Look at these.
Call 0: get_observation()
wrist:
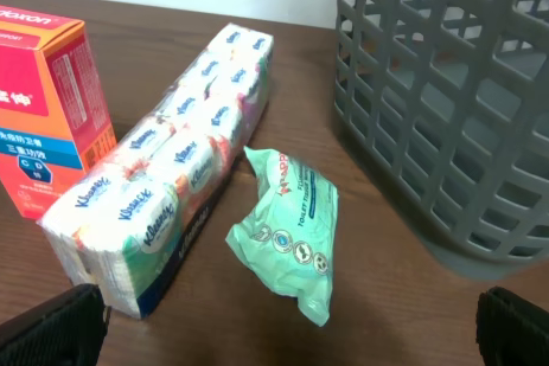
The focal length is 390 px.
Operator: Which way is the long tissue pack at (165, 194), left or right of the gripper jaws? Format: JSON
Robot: {"result": "left"}
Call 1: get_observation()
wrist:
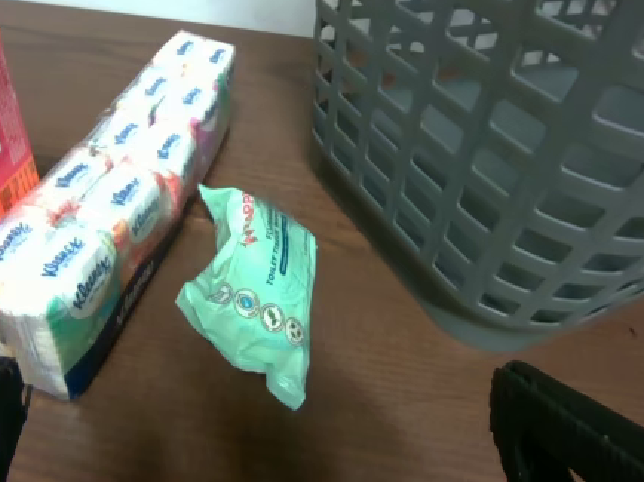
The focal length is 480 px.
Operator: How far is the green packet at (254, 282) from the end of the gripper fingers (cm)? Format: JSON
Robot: {"result_cm": 14.1}
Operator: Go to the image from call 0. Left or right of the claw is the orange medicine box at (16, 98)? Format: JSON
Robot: {"result": "left"}
